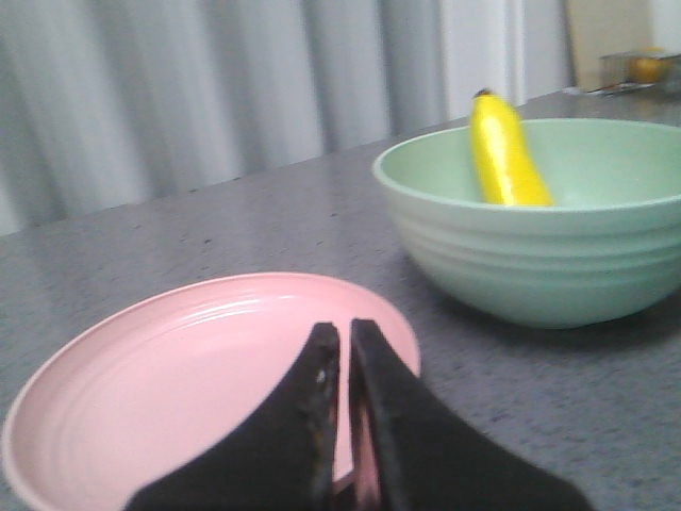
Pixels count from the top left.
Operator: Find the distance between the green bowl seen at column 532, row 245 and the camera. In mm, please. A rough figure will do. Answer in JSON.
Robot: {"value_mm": 238}
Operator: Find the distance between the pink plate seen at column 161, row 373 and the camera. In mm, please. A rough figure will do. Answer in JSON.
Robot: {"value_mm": 301}
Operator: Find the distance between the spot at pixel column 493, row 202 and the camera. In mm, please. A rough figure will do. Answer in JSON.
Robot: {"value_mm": 363}
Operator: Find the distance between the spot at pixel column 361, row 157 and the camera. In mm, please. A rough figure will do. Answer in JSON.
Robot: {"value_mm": 746}
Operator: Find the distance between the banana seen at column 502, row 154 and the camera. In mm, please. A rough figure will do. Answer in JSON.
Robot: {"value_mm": 371}
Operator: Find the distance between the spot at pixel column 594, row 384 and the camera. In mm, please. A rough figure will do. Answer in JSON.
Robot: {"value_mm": 267}
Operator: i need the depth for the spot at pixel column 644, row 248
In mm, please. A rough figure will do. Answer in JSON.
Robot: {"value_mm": 232}
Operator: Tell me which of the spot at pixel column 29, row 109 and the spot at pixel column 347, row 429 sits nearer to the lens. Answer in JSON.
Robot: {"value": "spot at pixel column 347, row 429"}
